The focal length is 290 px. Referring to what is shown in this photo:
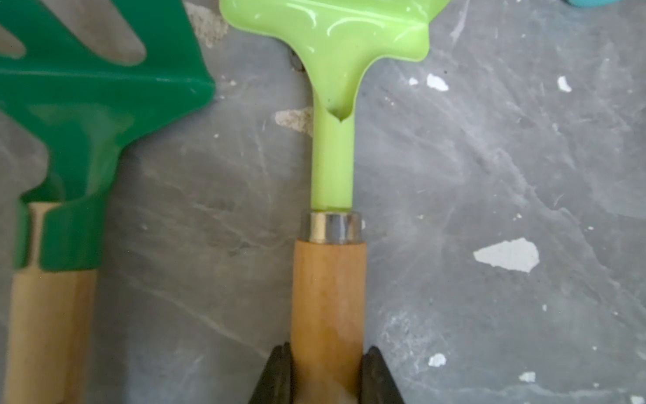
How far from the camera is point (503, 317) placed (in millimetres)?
113

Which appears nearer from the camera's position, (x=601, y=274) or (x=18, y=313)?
(x=18, y=313)

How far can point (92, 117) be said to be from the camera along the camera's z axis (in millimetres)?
88

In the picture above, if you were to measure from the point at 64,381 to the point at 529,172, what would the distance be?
0.162m

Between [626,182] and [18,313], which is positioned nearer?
[18,313]

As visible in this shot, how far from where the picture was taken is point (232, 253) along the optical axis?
0.099 meters

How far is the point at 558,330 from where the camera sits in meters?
0.117

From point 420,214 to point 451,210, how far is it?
0.012 metres

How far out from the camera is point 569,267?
0.118 m

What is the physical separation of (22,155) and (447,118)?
144mm

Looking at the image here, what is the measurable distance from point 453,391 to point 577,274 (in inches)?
2.62

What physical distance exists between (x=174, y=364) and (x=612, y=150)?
0.601 feet

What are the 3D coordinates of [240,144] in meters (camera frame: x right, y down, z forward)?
(-0.028, -0.019, 0.100)

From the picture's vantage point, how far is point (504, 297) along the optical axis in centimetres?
11.3

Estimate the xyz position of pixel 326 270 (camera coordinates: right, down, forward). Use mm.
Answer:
(1, 18, 81)

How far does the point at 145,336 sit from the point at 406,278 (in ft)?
0.294

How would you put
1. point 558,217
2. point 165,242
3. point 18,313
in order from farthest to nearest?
point 558,217
point 165,242
point 18,313

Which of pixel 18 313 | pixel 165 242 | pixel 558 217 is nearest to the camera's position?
pixel 18 313

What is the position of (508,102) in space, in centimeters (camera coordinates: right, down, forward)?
(7.2, -3.6, 11.5)

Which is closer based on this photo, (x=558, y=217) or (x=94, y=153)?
(x=94, y=153)

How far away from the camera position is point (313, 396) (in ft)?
0.259

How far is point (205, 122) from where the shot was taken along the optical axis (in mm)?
98

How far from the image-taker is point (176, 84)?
9.1cm
